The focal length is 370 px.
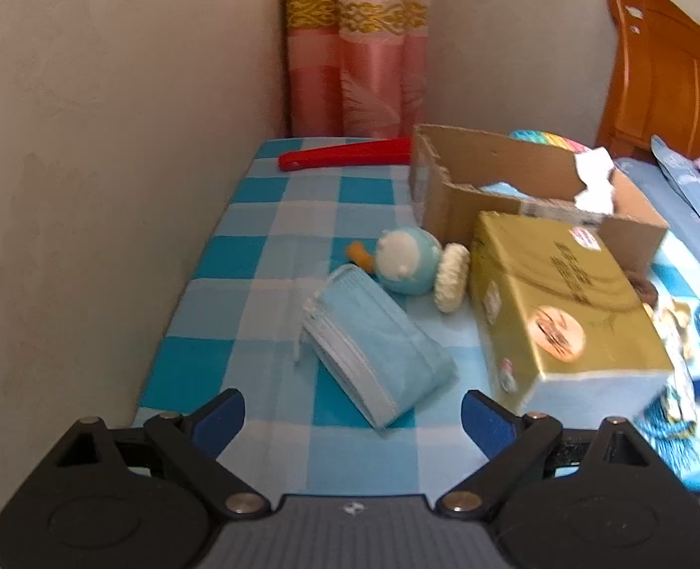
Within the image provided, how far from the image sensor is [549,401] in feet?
0.490

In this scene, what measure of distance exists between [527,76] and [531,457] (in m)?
1.237

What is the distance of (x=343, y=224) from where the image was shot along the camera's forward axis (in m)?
0.325

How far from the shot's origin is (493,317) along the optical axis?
202 mm

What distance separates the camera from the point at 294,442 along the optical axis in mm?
179

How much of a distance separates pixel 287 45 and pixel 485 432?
61.6 centimetres

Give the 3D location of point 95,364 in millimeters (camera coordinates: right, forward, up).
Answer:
(-132, 155, -39)

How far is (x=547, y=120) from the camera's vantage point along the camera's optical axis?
1.034 meters

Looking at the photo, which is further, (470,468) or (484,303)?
(484,303)

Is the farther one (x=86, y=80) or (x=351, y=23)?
(x=351, y=23)

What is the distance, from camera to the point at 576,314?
0.162 metres

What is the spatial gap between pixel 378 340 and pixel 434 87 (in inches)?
41.96

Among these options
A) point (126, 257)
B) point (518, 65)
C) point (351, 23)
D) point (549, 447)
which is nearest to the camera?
point (549, 447)

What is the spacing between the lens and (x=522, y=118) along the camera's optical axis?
104.5 centimetres

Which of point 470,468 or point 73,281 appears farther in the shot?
point 470,468

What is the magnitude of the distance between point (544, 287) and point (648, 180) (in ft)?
3.306

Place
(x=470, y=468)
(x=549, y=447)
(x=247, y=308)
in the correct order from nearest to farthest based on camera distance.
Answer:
1. (x=549, y=447)
2. (x=470, y=468)
3. (x=247, y=308)

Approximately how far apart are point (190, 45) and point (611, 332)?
34.0 centimetres

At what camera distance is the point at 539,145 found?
1.083 ft

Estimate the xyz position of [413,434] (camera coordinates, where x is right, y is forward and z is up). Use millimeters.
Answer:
(34, 182, -79)

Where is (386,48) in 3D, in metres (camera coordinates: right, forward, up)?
(0.051, 0.446, 0.335)

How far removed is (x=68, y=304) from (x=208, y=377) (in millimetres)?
99

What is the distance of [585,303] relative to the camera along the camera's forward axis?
0.167 metres
